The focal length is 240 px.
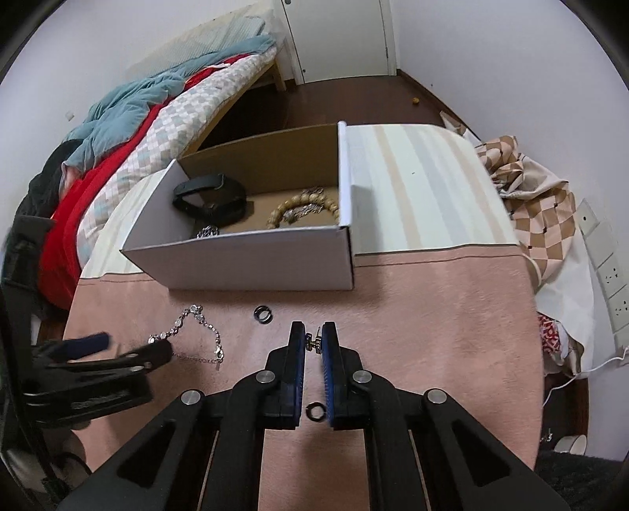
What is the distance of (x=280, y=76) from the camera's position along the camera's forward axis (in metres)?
1.56

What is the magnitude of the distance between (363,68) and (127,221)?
2.21m

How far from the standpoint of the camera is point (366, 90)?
1.40m

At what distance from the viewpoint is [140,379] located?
0.319ft

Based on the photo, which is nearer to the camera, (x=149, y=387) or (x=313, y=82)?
(x=149, y=387)

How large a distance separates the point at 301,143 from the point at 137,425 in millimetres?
290

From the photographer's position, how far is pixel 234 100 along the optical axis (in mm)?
813

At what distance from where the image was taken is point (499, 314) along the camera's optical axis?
135 mm

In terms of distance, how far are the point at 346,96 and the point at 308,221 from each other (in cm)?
163.2

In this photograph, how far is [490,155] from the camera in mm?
419

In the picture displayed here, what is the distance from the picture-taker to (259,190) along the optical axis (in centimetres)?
23.8

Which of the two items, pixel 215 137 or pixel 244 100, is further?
pixel 244 100

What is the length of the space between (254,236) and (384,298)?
9.6cm

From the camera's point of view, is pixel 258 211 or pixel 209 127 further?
pixel 209 127

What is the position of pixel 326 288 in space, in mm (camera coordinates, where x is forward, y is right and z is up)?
(169, 9, -15)

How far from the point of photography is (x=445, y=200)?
0.20 meters

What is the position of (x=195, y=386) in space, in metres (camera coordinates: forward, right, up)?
(0.151, -0.088, -0.090)
